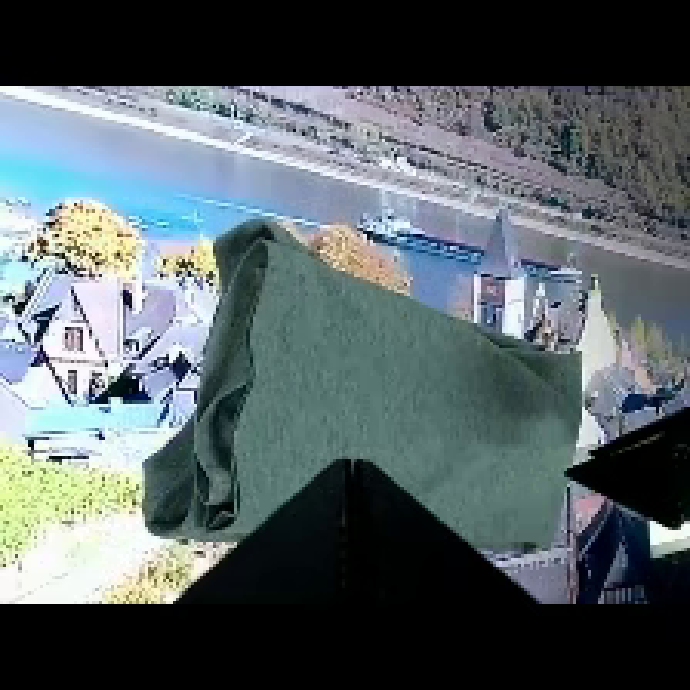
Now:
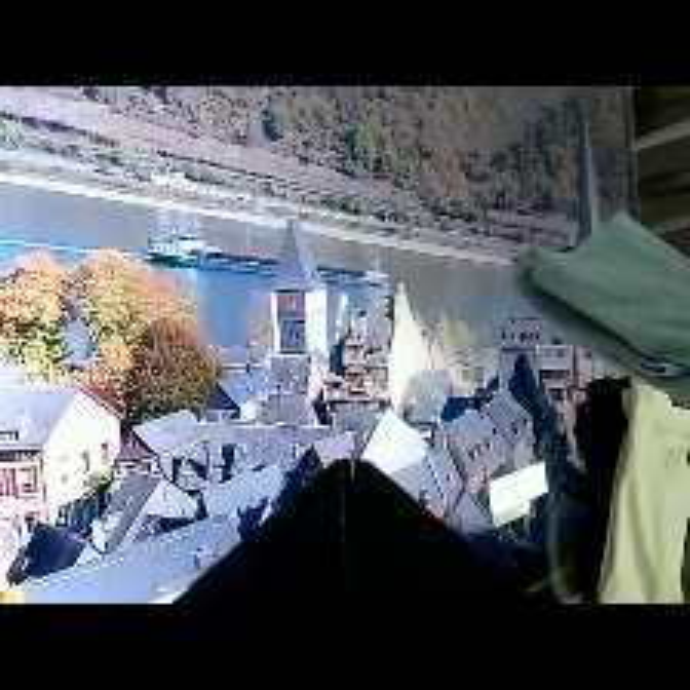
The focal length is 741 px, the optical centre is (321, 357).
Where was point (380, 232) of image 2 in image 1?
[585, 230]
